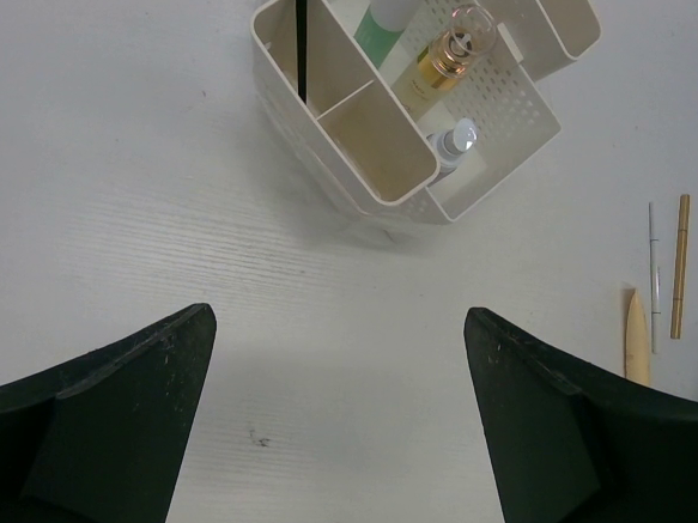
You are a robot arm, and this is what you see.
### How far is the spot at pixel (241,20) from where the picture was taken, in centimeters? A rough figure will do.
Close to 38 centimeters.

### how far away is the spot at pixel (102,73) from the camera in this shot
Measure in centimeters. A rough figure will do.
I'd estimate 34 centimeters.

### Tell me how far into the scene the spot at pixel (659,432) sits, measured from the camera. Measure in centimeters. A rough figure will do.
The camera is 5 centimeters from the spot at pixel (659,432).

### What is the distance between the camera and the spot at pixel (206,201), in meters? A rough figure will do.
The spot at pixel (206,201) sits about 0.36 meters away.

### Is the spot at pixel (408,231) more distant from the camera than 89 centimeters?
no

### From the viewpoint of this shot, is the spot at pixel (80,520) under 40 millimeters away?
no

